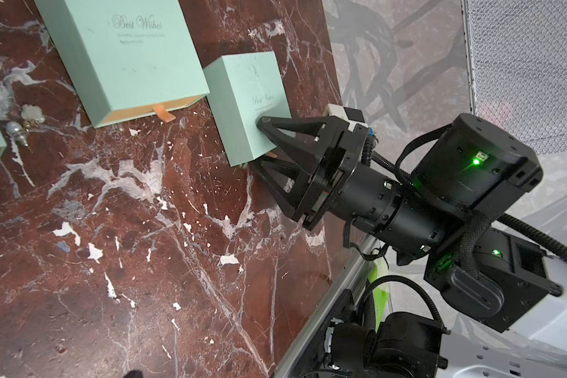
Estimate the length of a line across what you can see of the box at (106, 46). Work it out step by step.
Physical size ≈ 9.5 cm
Opposite edges: (63, 62), (184, 19)
Size in pixels = √((184 − 63)² + (62 − 19)²) = 128 px
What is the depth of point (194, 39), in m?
0.273
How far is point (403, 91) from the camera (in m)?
0.523
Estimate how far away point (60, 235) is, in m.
0.181
